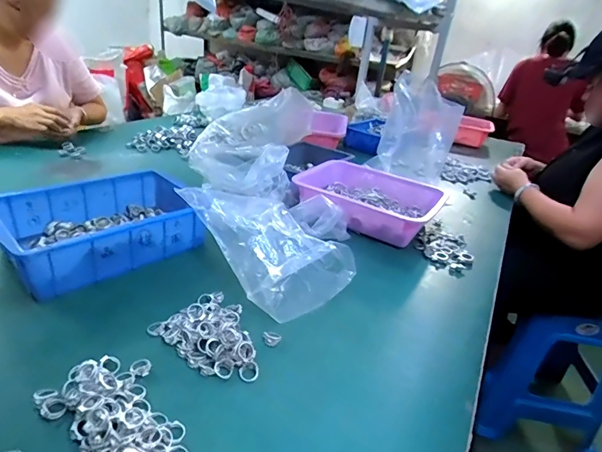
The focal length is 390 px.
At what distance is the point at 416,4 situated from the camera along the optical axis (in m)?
0.947

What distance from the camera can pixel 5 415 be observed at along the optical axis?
38.8 centimetres

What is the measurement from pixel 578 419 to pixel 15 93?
179.0 cm

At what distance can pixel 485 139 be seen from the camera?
1.317 meters

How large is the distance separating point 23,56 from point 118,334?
0.950 metres

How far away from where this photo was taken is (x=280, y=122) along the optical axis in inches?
45.45

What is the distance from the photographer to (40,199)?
2.137 ft

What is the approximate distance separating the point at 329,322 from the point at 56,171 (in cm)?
75.4

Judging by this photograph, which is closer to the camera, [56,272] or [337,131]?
[56,272]

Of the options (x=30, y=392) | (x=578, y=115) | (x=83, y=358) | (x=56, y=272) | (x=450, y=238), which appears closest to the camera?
(x=30, y=392)

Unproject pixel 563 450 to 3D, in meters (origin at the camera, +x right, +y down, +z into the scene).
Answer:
(0.758, 0.648, 1.120)

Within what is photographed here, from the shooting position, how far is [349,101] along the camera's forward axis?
282.3cm

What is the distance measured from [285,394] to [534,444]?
3.532ft

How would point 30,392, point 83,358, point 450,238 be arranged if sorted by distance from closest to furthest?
point 30,392
point 83,358
point 450,238

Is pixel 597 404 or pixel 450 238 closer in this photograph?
pixel 450 238

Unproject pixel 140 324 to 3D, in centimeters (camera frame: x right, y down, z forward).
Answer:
(-21.8, 13.3, 52.5)

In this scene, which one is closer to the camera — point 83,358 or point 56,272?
point 83,358

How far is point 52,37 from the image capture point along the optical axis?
1.133 m

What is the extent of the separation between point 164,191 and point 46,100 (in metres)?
0.637

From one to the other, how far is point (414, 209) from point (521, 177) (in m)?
0.324

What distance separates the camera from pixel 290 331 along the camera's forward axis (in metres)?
0.532

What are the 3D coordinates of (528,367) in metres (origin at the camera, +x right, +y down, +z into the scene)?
(0.633, 0.392, 1.078)

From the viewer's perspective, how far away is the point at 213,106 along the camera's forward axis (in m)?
1.373
